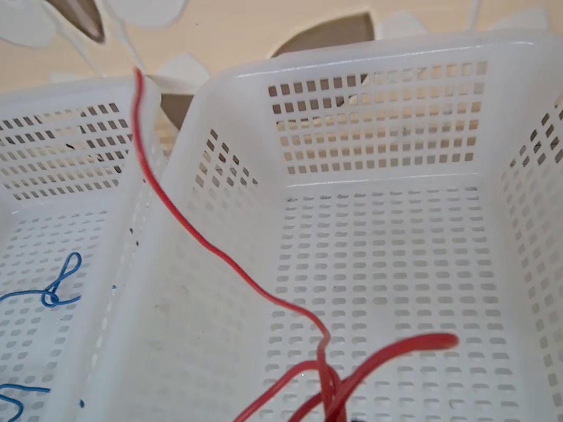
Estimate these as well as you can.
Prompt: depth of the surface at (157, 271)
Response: roughly 20.5 cm

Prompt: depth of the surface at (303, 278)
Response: roughly 28.9 cm

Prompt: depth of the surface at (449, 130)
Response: roughly 28.3 cm

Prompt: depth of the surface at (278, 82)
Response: roughly 28.7 cm

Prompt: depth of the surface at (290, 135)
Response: roughly 31.3 cm

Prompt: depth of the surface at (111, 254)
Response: roughly 22.1 cm

